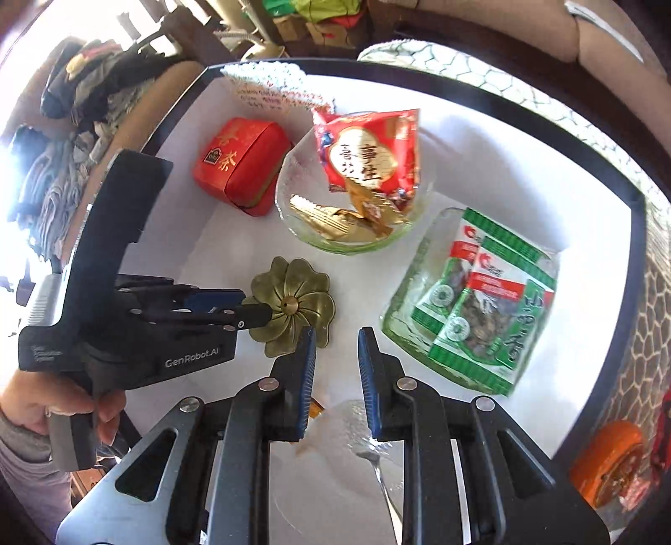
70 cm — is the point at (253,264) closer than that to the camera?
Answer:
yes
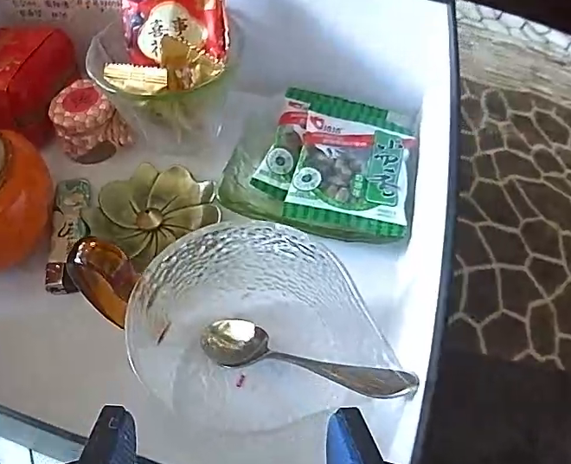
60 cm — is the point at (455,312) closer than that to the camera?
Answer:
yes
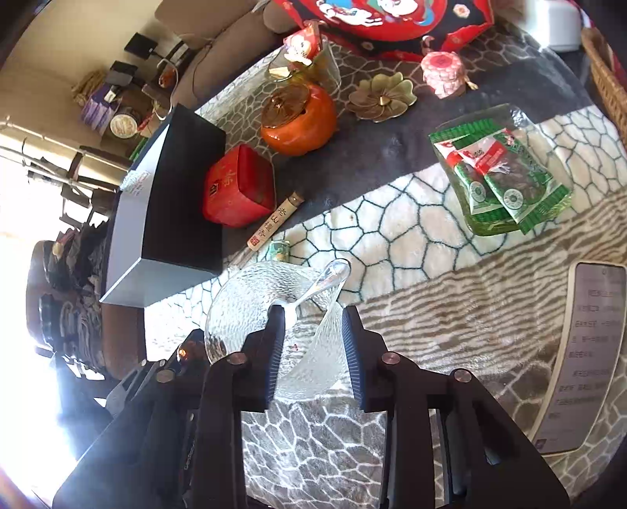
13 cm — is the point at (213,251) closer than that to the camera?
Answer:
no
